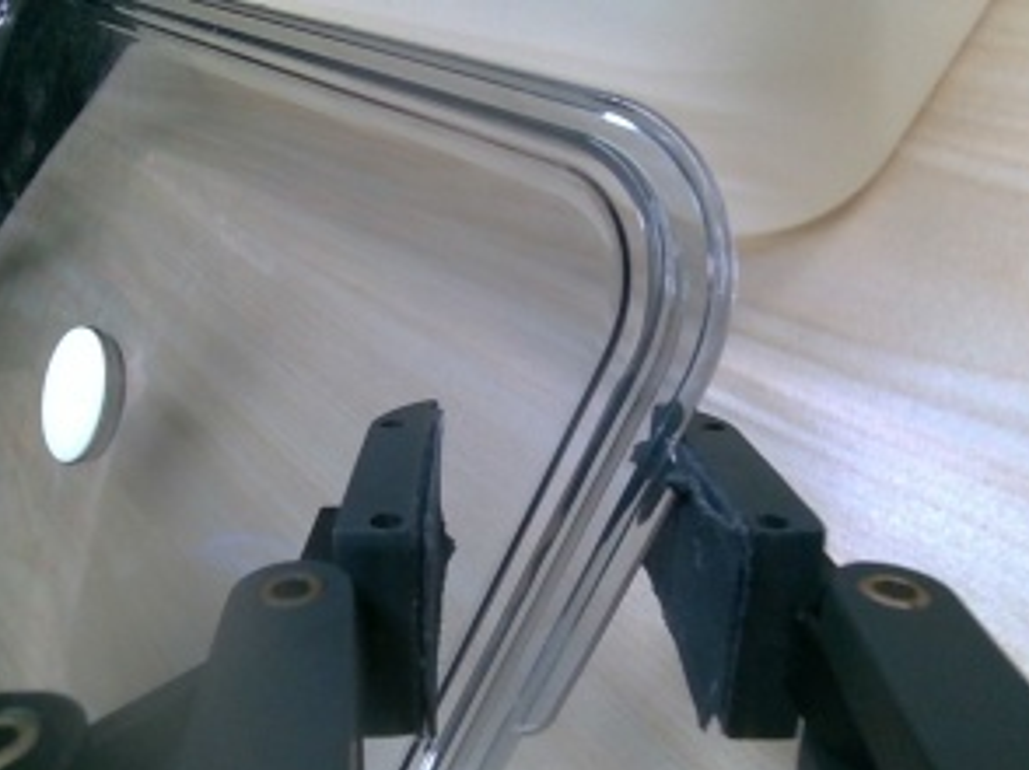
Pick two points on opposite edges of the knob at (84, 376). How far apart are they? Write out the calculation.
Real size ≈ 4.5 cm
Edges: (70, 464), (93, 326)
Apparent size = √((93 − 70)² + (464 − 326)²) = 140 px
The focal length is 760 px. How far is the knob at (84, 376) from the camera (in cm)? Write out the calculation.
Depth = focal length × real size / apparent size = 760 × 4.5 / 140 = 24.4 cm
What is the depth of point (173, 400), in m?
0.22
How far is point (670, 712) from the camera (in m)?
0.13
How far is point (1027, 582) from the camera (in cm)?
10.8
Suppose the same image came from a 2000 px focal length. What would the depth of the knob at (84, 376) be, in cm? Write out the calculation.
Depth = focal length × real size / apparent size = 2000 × 4.5 / 140 = 64.3 cm
